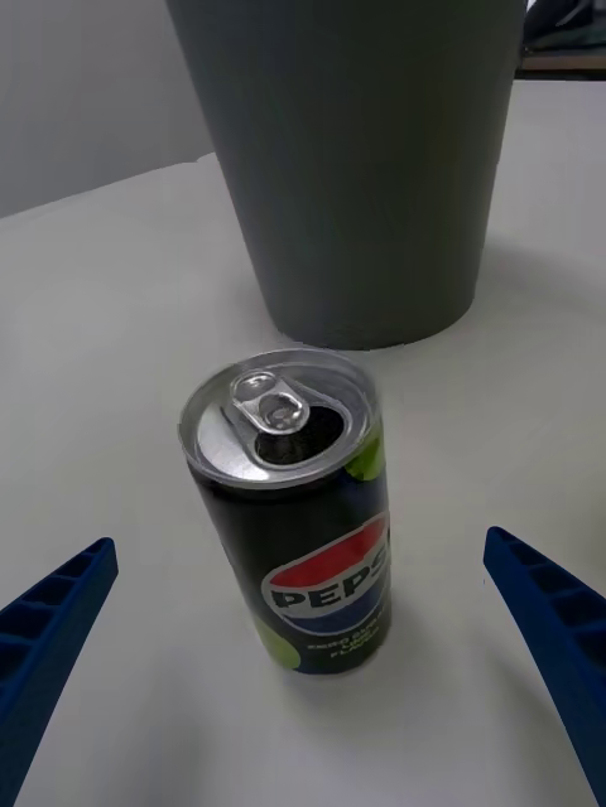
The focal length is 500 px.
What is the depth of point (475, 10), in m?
0.207
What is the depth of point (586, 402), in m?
0.258
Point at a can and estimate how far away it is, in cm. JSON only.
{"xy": [298, 516], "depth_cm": 11.4}
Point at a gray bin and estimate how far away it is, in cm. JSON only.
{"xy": [355, 163], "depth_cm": 24.3}
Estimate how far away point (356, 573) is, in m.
0.136
